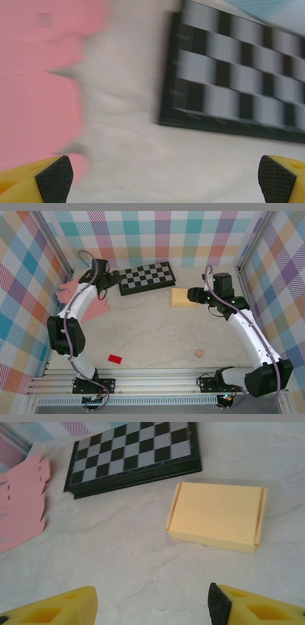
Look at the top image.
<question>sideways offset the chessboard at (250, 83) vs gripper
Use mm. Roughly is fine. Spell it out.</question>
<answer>Right: one hundred twenty-seven millimetres.</answer>
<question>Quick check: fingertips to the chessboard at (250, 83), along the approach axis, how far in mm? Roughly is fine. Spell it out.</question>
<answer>Two hundred five millimetres.</answer>
